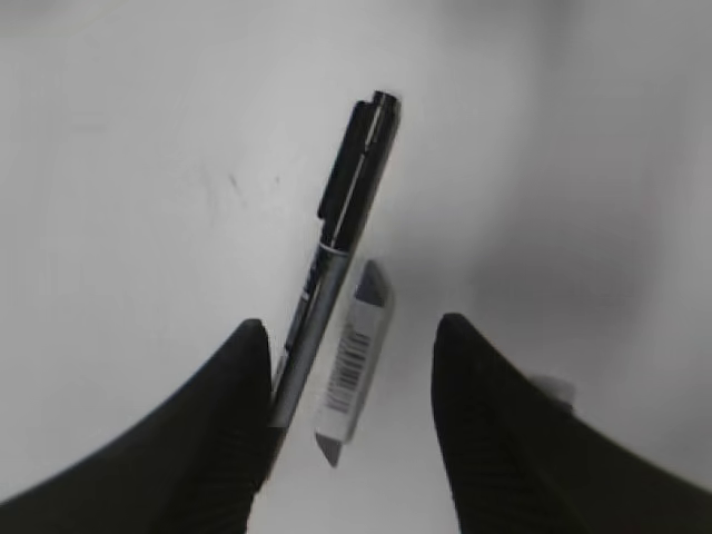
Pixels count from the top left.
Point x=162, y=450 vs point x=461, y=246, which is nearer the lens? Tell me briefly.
Between point x=162, y=450 and point x=461, y=246, the one that comes first in depth is point x=162, y=450.
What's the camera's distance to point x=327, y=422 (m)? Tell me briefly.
The estimated depth of point x=327, y=422 from the camera is 0.178 meters.
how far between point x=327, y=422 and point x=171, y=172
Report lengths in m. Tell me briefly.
The estimated distance from point x=171, y=172 to point x=327, y=422 is 0.093 meters.
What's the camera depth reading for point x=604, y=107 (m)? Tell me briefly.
Point x=604, y=107 lies at roughly 0.154 meters from the camera.
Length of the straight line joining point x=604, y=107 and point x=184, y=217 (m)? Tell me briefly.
Between point x=604, y=107 and point x=184, y=217, the distance is 0.128 meters.
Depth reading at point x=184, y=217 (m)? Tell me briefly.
Point x=184, y=217 is at a depth of 0.171 meters.
